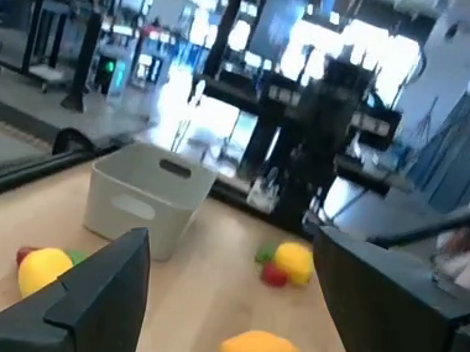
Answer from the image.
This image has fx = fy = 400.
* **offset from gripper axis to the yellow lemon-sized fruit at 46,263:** left: 5.5 inches and down: 5.1 inches
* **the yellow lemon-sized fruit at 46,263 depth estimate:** 13.6 inches
